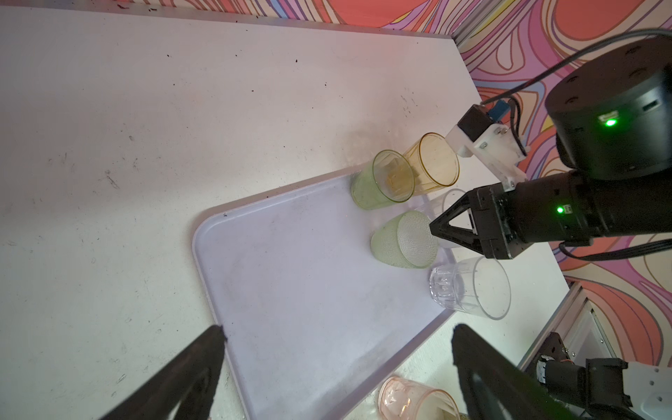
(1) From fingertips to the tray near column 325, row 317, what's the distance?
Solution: 23.7 cm
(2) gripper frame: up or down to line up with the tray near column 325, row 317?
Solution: down
